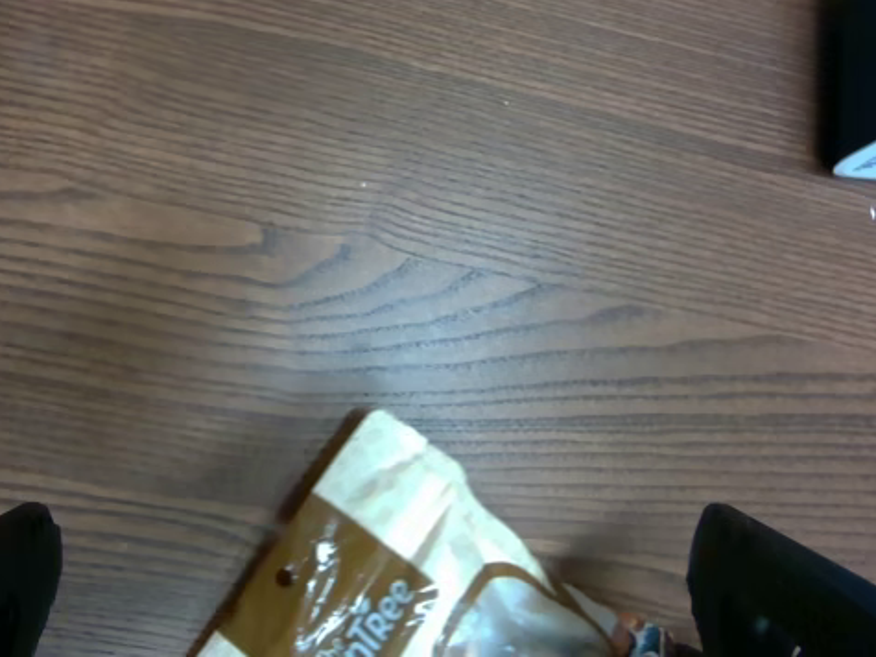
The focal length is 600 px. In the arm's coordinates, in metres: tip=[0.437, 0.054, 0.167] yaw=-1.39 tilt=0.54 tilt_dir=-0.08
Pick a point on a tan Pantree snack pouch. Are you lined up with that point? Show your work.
Tan Pantree snack pouch: pixel (397, 574)
Spot straight below the gripper: (302, 427)
Offset right in the image: about 0.038 m
Offset up in the image: about -0.058 m
Image right, in the arm's axes = (cos(yaw), sin(yaw)) = (cos(-1.39), sin(-1.39)) = (0.180, -0.984)
Image up, in the arm's axes = (-sin(yaw), cos(yaw)) = (0.984, 0.180)
Move = offset right * image right + offset up * image up = 0.038 * (0.180, -0.984) + (-0.058) * (0.984, 0.180) = (-0.050, -0.048) m
Goal = tip + move = (0.437, 0.054) + (-0.050, -0.048) = (0.387, 0.006) m
Distance to move = sqrt((-0.050)^2 + (-0.048)^2) = 0.069 m
Lined up (within 0.02 m)? 0.069 >= 0.02, so no
